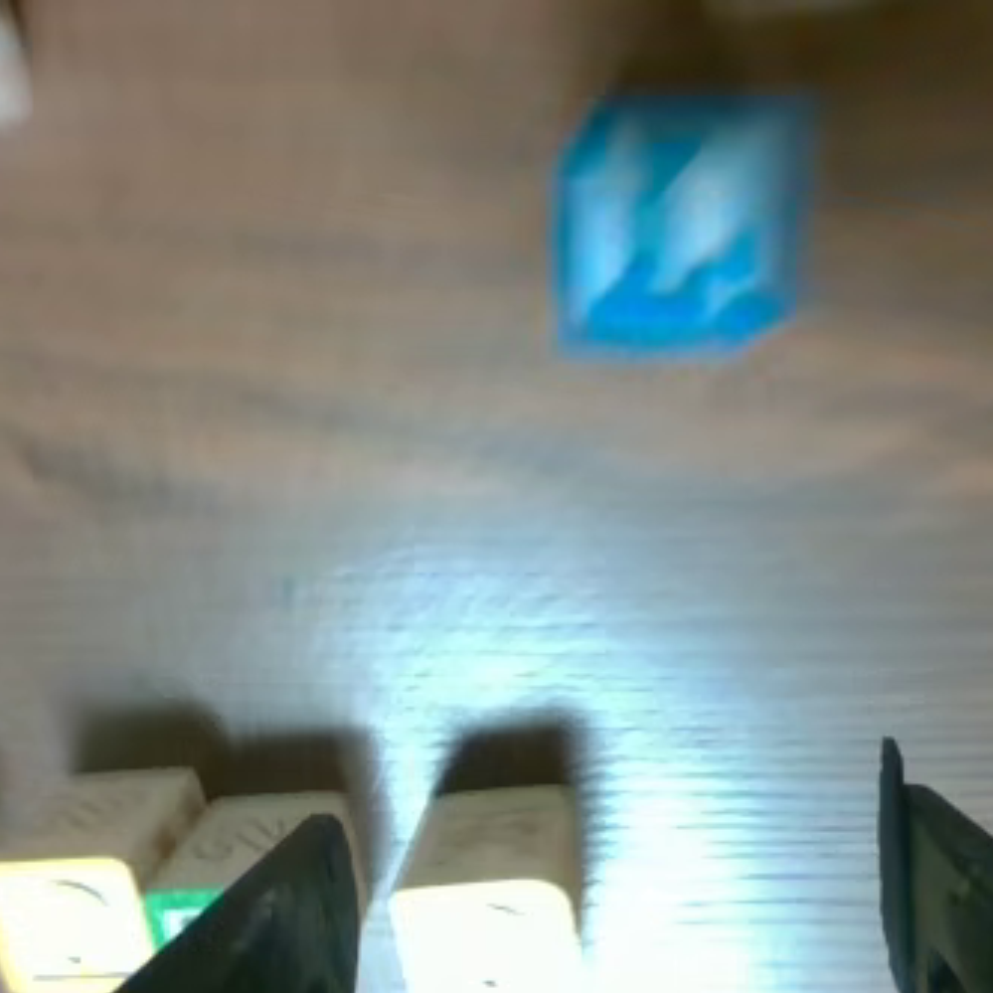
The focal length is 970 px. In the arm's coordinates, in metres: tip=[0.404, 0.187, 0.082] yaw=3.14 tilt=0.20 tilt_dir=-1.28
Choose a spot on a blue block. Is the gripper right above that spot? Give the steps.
Blue block: at (687, 165)
Spot straight below the gripper: (626, 605)
Error right in the image ~ 0.009 m
Error up in the image ~ 0.073 m
Image right, in the arm's axes = (cos(yaw), sin(yaw)) = (cos(3.14), sin(3.14)) = (-1.000, 0.002)
Image up, in the arm's axes = (-sin(yaw), cos(yaw)) = (-0.002, -1.000)
Move = error right * image right + error up * image up = 0.009 * (-1.000, 0.002) + 0.073 * (-0.002, -1.000) = (-0.009, -0.073) m
Goal = tip + move = (0.404, 0.187) + (-0.009, -0.073) = (0.395, 0.114) m
Length of the move = sqrt((-0.009)**2 + (-0.073)**2) = 0.074 m
Lined up (within 0.02 m)? 0.074 >= 0.02, so no
